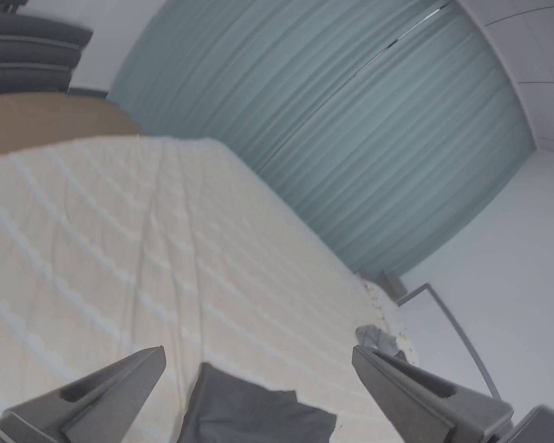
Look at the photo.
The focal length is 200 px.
Which has the larger depth value, the surface at column 395, row 304 or the surface at column 281, row 331? Reply in plain English.

The surface at column 395, row 304 is further away.

What depth would a depth sensor at the camera report for the surface at column 305, row 380 (metres)? Reply in plain English.

The camera is 0.37 m from the surface at column 305, row 380.

Looking at this photo, what's the depth of the surface at column 380, row 170 (metres)? Reply in plain English.

Roughly 1.56 m from the viewpoint.

How far is the surface at column 363, row 281 from where the picture was taken (metres)? Reply in plain English.

The depth is 1.61 m.

Tell me the distance from the viewpoint to the surface at column 412, row 158. I need it in metres. Reply in plain English.

It's roughly 1.49 m from the lens.

